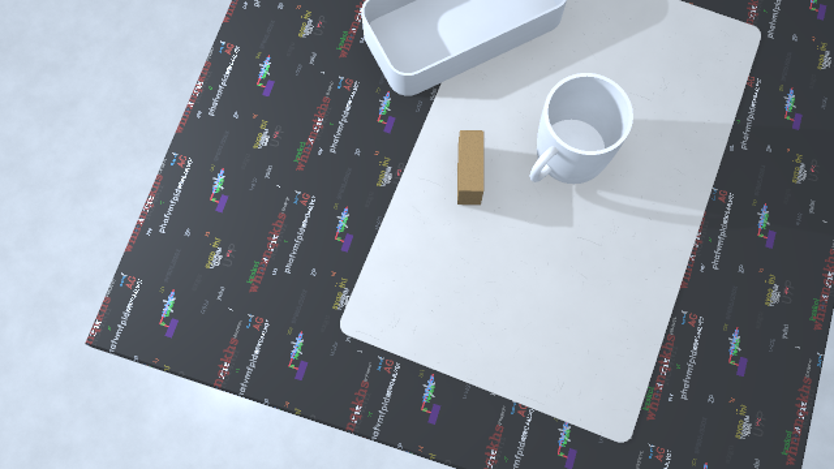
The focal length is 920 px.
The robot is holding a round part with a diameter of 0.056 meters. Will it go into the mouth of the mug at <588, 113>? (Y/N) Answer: Y.
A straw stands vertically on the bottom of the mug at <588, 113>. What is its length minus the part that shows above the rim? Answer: About 0.103 meters.
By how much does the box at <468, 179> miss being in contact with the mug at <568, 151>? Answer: About 0.050 meters.
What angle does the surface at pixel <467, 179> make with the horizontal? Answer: About 1 degree.
